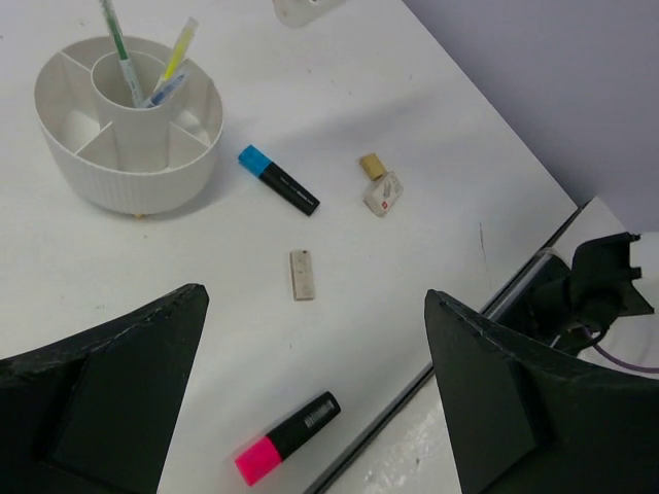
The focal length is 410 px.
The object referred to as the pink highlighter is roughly ten centimetres long.
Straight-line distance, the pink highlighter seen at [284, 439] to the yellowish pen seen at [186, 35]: thirty-five centimetres.
